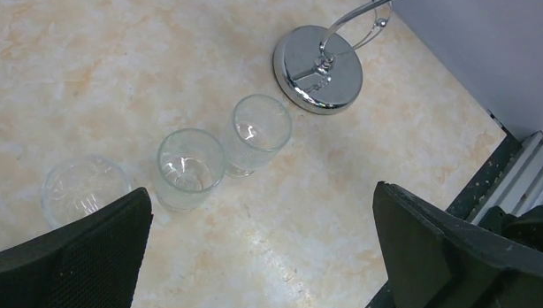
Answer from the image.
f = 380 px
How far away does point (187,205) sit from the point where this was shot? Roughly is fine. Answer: 18 inches
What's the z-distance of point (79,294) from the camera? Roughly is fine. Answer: 4 inches
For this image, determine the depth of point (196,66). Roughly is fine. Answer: 21 inches
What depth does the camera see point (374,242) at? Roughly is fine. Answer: 21 inches
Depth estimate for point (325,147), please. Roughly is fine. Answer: 22 inches
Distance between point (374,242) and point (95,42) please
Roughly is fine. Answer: 18 inches
